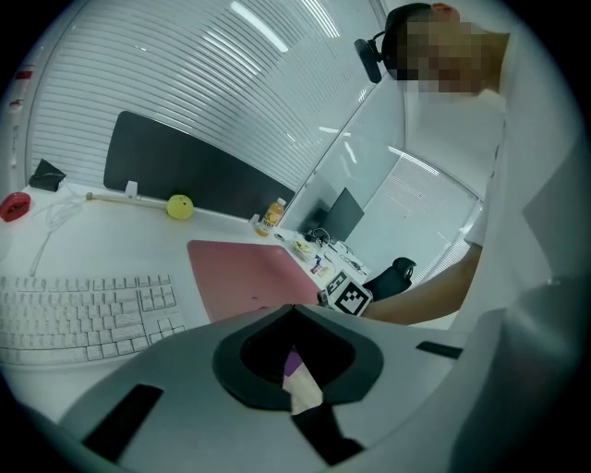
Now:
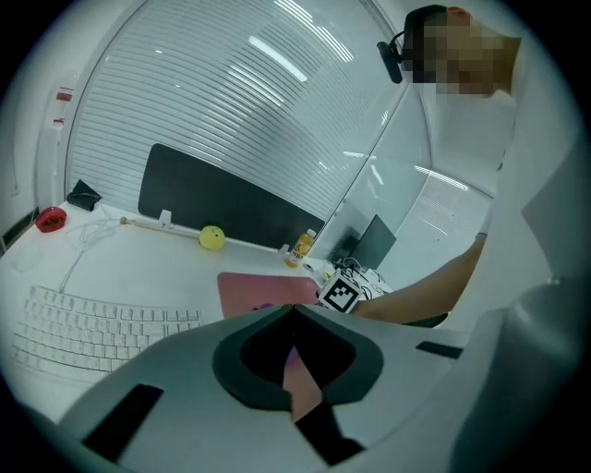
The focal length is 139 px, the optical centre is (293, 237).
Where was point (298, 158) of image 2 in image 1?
[269, 126]
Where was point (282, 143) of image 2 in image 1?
[253, 110]
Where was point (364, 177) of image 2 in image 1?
[336, 152]
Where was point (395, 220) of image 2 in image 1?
[364, 195]
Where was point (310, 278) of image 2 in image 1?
[281, 246]
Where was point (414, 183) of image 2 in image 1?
[385, 162]
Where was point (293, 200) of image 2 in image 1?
[263, 169]
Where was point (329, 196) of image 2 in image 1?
[300, 167]
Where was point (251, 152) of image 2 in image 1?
[221, 118]
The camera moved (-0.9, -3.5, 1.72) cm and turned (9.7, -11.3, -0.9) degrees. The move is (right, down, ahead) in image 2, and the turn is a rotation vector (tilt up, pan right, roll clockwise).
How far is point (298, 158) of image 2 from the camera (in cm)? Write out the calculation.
Match in image 1: (269, 126)
Lens distortion: too large to triangulate
Depth by eye ≈ 53.2 cm
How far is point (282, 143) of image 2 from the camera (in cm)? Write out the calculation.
Match in image 1: (253, 110)
Lens distortion: too large to triangulate
Depth by eye ≈ 46.9 cm
